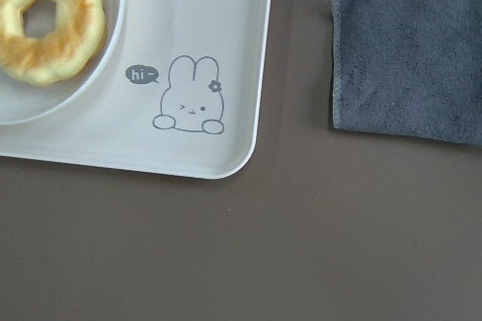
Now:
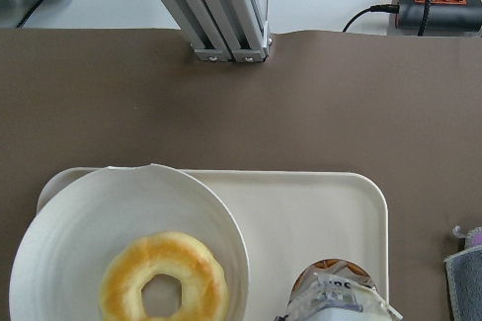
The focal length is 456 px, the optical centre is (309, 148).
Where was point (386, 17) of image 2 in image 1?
out of view
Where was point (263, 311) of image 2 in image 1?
[144, 50]
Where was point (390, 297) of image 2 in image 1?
[272, 41]
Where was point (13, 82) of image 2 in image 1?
out of view
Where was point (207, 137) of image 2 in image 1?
out of view
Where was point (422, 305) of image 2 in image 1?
[304, 51]
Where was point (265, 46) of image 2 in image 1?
out of view
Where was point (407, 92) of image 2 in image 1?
out of view
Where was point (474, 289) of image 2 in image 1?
[357, 34]
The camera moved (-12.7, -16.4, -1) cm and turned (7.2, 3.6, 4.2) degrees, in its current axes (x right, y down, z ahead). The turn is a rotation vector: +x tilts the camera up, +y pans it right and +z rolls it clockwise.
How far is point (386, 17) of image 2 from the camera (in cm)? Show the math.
Match in image 1: out of view, so can't triangulate
Depth ≈ 53.5 cm
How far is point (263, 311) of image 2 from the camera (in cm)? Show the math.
Match in image 1: (144, 50)
Lens distortion: small
Without the rotation = (144, 50) rotated by (-7.2, -3.6, -4.2) degrees = (109, 120)
Shift in y = 120 - 311 = -191 px
Pixels from centre = 120 - 148 = -28 px
Depth = (focal length · move down - pixels from centre · move ahead) / shift = (456 · (-16.4) - (-28) · (-1)) / (-191) = (-7478.4 - 28) / (-191) = -7506.4 / (-191) = 39.3 cm
